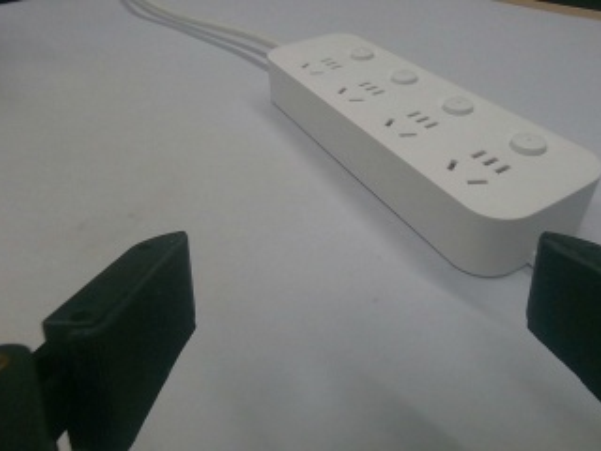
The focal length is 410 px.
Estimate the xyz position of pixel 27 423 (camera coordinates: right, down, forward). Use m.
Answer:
(-0.031, 0.023, 0.048)

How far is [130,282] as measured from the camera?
0.072 meters

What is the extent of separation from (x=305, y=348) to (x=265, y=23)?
1.175 feet

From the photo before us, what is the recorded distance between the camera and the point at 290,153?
0.234 m

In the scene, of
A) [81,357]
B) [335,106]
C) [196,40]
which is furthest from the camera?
[196,40]

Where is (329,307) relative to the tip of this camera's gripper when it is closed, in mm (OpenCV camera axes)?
(-2, 25, 43)

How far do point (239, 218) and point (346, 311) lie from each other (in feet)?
0.236

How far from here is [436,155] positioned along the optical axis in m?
0.167

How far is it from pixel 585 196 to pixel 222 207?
0.155 m

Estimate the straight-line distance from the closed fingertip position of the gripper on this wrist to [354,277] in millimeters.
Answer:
55

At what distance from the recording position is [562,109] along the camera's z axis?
25.1 cm

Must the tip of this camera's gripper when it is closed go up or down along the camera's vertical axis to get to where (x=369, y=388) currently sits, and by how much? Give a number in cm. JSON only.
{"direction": "down", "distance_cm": 4.6}

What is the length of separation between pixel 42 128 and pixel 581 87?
1.195ft

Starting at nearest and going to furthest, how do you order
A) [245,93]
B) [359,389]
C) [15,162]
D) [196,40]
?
[359,389] < [15,162] < [245,93] < [196,40]

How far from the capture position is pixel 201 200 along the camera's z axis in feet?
0.681

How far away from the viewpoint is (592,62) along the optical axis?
0.298 metres

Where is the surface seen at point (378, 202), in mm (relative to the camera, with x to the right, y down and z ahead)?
(38, -11, 198)

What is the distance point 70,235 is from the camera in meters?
0.194

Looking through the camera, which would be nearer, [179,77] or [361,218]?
[361,218]

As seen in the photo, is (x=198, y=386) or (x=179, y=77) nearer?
(x=198, y=386)

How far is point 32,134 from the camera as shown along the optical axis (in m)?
0.269

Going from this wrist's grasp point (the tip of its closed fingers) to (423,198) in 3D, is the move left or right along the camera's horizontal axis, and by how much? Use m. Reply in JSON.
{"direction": "right", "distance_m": 0.037}

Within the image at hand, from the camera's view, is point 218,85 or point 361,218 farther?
point 218,85

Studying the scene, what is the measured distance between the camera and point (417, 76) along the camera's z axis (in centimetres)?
22.4

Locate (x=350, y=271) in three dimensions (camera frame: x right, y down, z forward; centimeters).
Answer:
(2.1, 1.9, 16.7)

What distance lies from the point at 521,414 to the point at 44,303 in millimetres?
177

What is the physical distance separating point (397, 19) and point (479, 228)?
1.055 ft
